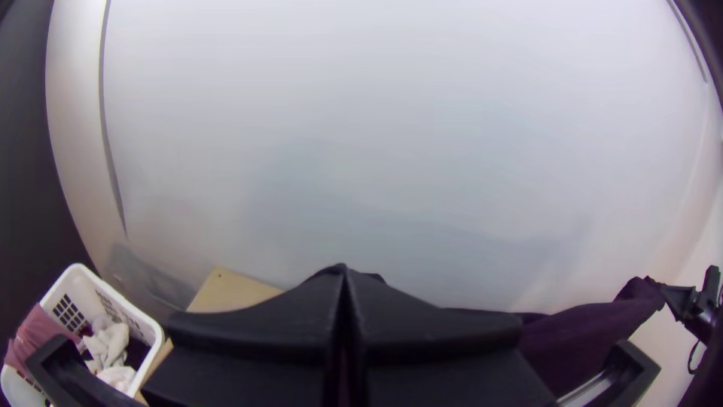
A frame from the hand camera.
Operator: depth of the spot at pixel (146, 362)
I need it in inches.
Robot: 13.1 inches
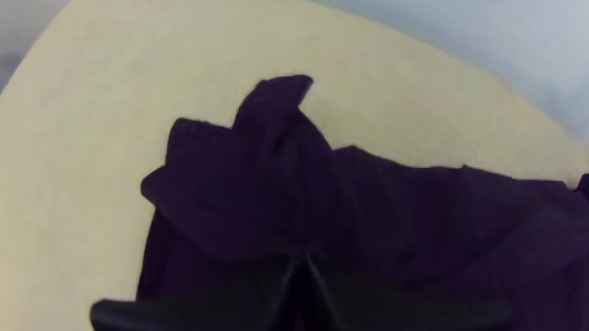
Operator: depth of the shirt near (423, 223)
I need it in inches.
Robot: 8.2 inches
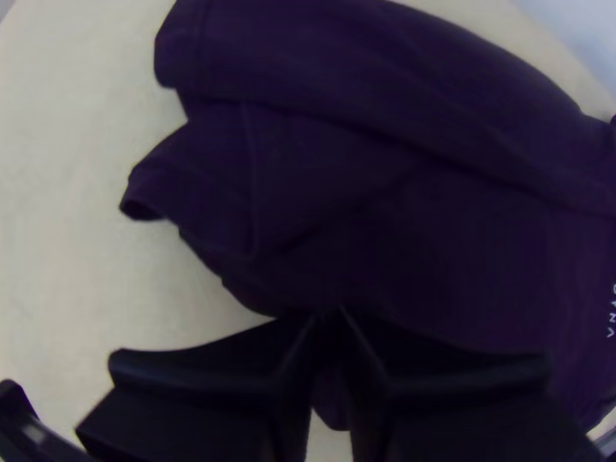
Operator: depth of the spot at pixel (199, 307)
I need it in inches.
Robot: 5.2 inches
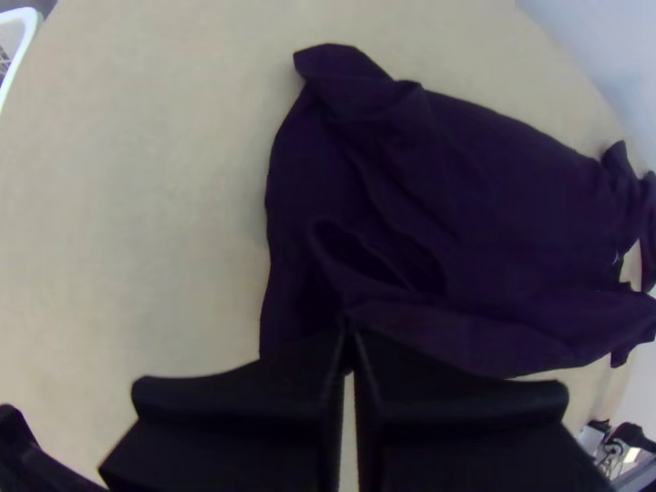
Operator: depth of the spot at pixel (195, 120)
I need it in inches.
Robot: 7.4 inches
